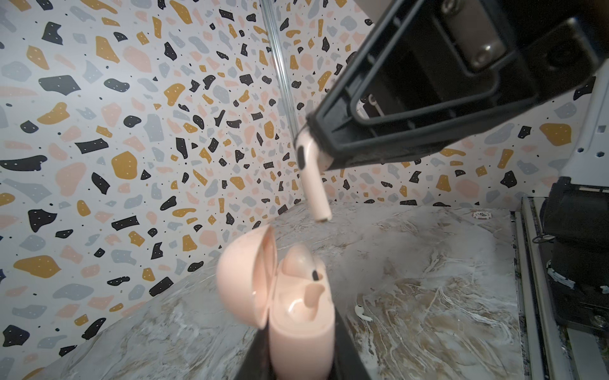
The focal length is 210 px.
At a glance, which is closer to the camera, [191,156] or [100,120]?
[100,120]

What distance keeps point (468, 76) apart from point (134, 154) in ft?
2.257

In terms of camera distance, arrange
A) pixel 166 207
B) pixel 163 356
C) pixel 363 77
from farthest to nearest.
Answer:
pixel 166 207
pixel 163 356
pixel 363 77

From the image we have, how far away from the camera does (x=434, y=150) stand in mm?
110

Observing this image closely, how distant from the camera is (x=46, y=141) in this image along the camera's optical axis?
1.450 ft

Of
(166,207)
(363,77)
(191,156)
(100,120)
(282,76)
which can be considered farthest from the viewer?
(282,76)

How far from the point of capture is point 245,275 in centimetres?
6.2

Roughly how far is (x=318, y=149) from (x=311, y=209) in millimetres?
19

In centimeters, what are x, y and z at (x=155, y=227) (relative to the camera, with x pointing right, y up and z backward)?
(-40.6, -6.9, -60.0)

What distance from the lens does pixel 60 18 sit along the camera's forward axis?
450 millimetres

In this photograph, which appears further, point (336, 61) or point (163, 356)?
point (336, 61)

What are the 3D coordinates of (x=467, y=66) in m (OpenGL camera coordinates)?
(0.064, 0.048, -0.082)

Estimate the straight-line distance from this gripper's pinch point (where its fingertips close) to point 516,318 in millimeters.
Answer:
391

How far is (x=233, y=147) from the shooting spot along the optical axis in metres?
0.765

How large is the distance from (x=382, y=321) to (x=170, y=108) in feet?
2.345

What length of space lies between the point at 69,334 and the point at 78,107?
1.561 ft

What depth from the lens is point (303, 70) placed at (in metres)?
0.853

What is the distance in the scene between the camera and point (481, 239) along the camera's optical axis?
18.48 inches

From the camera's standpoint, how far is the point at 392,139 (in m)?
0.074

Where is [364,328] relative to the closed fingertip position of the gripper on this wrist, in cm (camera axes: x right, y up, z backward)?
(10.5, -14.3, -25.3)

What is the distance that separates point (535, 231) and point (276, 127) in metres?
0.828

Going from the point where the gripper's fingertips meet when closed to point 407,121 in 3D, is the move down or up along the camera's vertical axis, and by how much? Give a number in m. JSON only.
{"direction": "up", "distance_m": 0.077}

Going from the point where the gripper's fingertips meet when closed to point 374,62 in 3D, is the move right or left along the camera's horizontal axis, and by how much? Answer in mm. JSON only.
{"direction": "right", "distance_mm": 27}

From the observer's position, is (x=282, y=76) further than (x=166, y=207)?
Yes

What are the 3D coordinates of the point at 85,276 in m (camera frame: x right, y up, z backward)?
(-0.501, -0.164, -0.496)

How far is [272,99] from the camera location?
87.8 cm
